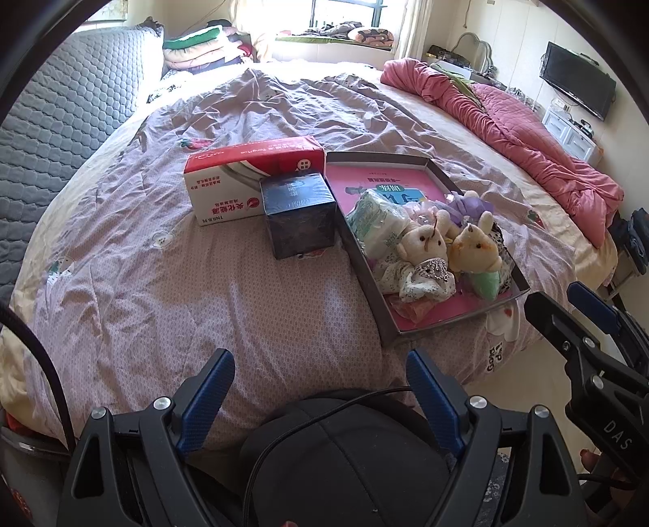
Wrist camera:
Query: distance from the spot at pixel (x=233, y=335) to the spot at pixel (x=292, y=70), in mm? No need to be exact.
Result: 1388 mm
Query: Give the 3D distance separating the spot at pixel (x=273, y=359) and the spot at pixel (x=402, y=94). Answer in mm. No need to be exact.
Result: 1190 mm
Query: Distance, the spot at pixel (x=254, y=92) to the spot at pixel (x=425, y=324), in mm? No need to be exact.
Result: 760 mm
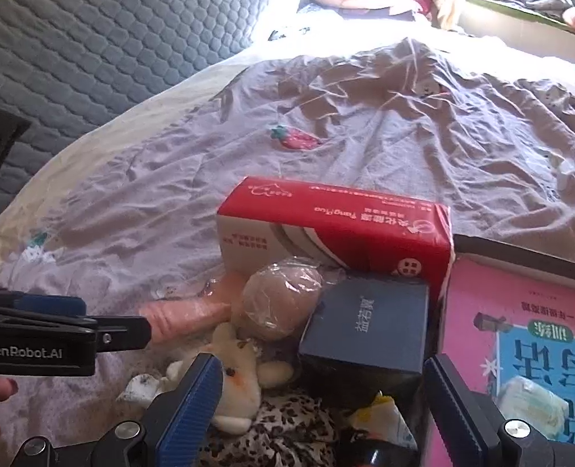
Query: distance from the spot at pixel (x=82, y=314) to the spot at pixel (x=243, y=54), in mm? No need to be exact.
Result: 1000 mm
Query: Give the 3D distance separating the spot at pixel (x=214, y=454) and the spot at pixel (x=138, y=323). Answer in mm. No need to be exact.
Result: 84 mm
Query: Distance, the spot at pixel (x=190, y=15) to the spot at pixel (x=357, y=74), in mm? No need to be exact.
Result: 563 mm
